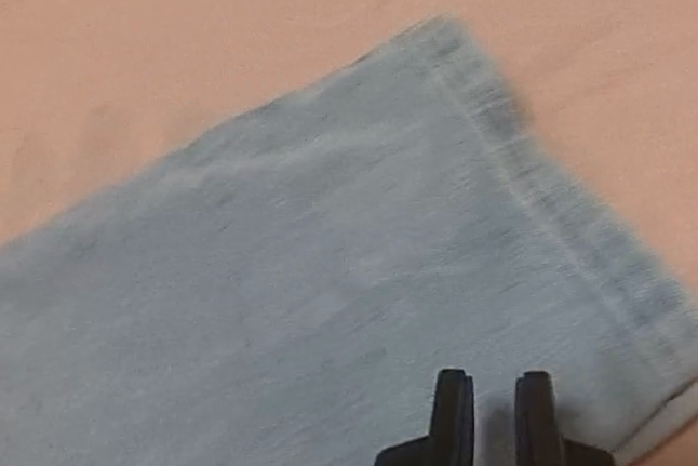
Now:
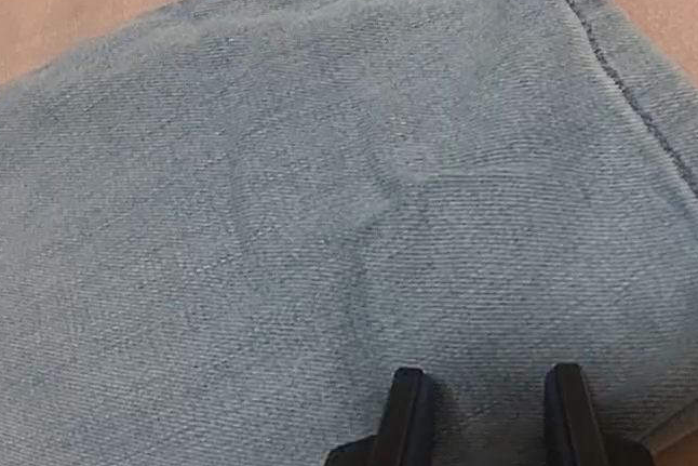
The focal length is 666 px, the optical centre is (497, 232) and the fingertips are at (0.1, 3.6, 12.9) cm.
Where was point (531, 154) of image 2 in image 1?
[463, 256]
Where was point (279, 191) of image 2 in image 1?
[270, 303]
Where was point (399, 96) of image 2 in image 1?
[360, 221]
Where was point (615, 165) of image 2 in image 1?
[531, 261]
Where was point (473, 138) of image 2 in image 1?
[418, 248]
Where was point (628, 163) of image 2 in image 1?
[542, 259]
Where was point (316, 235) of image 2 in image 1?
[298, 335]
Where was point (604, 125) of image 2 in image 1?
[521, 230]
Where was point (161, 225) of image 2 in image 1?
[181, 335]
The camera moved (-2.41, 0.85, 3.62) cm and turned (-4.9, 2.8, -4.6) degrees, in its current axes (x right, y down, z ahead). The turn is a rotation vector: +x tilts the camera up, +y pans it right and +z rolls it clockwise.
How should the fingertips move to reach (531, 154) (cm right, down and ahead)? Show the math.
Same point in image 1: (463, 256)
Lens distortion: small
With the camera's turn undone = (463, 256) rotated by (4.9, -2.8, 4.6) degrees = (431, 195)
Shift in x = 431 - 531 = -100 px
Pixels from centre = 431 - 497 = -66 px
Depth = (focal length * move right - pixels from centre * move ahead) / shift = (666 * (-2.41) - (-66) * 3.62) / (-100) = (-1605.06 - (-238.92)) / (-100) = -1366.14 / (-100) = 13.7 cm
Right of the camera = (x - centre x) * depth / focal length = (531 - 497) * 13.7 / 666 = 0.7 cm
Down from the camera = (y - centre y) * depth / focal length = (154 - 232) * 13.7 / 666 = -1.6 cm
Offset = (right, down, depth) - fingertips = (0.7, -1.6, 13.7) - (0.1, 3.6, 12.9) = (0.6, -5.2, 0.8) cm
Would the fingertips close on that exact spot? no
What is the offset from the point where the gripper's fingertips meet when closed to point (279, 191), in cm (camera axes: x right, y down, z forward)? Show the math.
Same point in image 1: (270, 303)
Lens distortion: too large to triangulate
Depth ≈ 14.1 cm
Right of the camera ≈ -4.8 cm
Down from the camera ≈ -0.9 cm
Offset = (right, down, depth) - fingertips = (-4.8, -0.9, 14.1) - (0.1, 3.6, 12.9) = (-4.9, -4.5, 1.2) cm
Would the fingertips close on that exact spot? no
